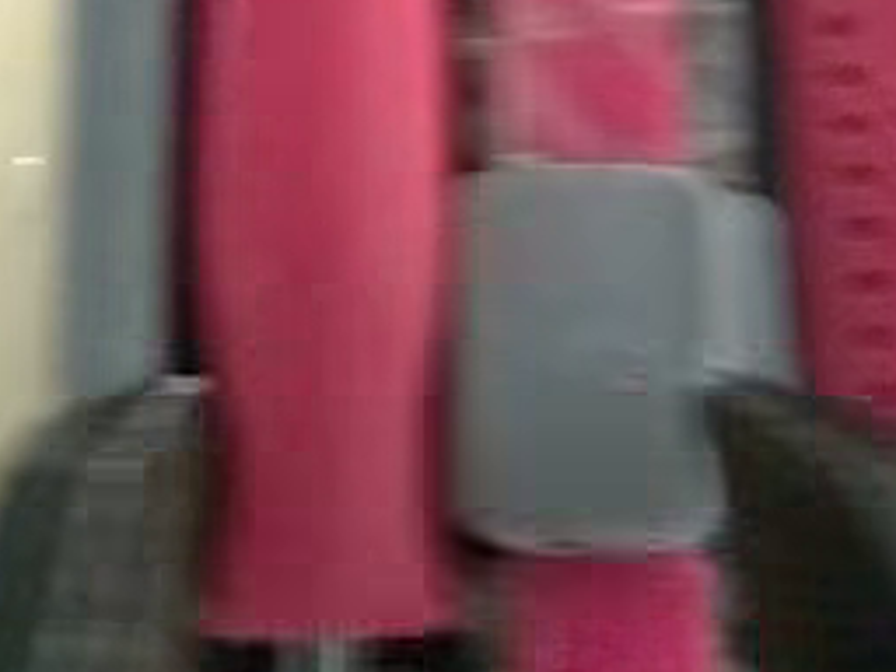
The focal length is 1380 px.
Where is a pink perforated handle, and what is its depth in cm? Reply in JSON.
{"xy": [323, 162], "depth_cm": 10.2}
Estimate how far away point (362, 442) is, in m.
0.099
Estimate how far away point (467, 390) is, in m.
0.103
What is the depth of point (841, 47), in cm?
11.2
